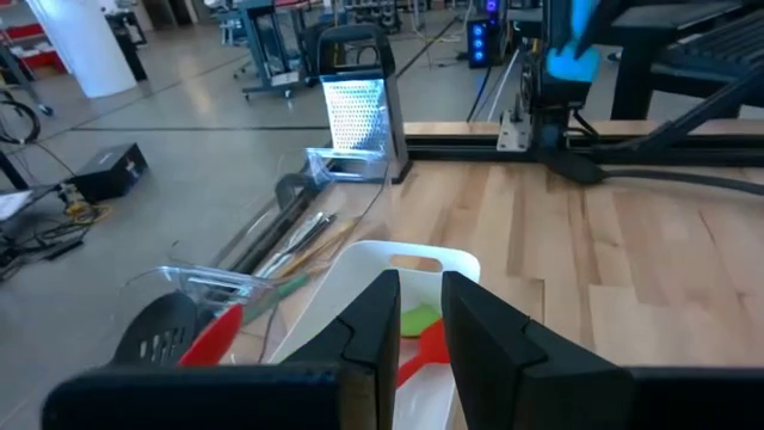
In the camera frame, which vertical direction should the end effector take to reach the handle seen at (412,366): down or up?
Down.
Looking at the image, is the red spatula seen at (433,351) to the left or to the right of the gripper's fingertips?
Right.
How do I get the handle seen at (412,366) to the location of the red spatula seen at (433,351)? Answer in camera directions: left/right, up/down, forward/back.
20 millimetres right, then 4 millimetres up, then 22 millimetres forward.
